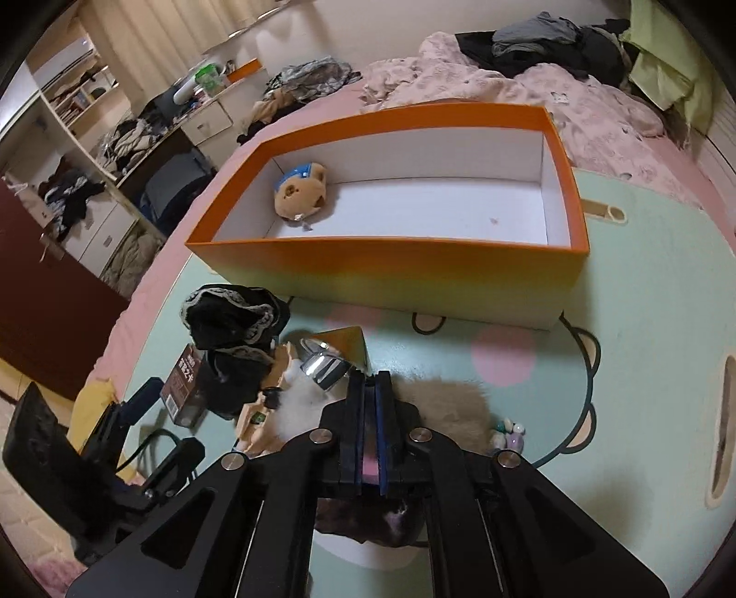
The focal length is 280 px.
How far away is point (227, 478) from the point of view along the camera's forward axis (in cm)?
5.8

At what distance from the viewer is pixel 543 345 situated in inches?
5.00

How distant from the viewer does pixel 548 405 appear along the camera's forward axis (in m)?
0.112

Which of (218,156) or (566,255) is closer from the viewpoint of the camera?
(566,255)

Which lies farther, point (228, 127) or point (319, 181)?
point (228, 127)

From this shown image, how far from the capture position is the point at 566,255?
0.258 feet

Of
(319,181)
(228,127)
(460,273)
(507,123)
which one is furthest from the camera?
(228,127)

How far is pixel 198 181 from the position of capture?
1.364 m

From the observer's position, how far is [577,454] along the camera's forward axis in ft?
0.310

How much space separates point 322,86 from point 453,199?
4.309 ft

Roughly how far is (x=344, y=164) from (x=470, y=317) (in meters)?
0.177

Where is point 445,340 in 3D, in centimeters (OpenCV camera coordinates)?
(4.2, 1.7, 14.8)

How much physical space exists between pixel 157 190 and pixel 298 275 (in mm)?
1902

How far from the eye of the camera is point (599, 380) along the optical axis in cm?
10.6

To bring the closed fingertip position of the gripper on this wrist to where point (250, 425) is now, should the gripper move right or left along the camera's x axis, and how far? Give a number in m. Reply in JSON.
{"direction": "left", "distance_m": 0.064}

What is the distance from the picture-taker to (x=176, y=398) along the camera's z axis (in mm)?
168

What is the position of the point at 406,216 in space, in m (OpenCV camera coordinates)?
(0.030, -0.068, 0.201)

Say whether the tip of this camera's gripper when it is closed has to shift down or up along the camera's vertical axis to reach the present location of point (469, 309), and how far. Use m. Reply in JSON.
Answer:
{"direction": "up", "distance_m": 0.036}

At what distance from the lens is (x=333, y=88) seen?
1030mm

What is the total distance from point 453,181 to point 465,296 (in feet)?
0.402

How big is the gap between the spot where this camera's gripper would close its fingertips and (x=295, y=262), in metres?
0.075

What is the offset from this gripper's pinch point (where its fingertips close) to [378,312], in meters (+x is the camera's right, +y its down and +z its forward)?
(0.006, -0.035, 0.042)

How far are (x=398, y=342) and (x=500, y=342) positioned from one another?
57mm

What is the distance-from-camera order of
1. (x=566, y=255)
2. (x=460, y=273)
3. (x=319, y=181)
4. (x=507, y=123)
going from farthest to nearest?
(x=319, y=181) > (x=507, y=123) > (x=460, y=273) > (x=566, y=255)

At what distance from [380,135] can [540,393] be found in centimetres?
20.9

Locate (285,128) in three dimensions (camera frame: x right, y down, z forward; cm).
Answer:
(-33.2, -74.1, 96.0)

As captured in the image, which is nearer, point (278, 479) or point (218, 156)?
point (278, 479)
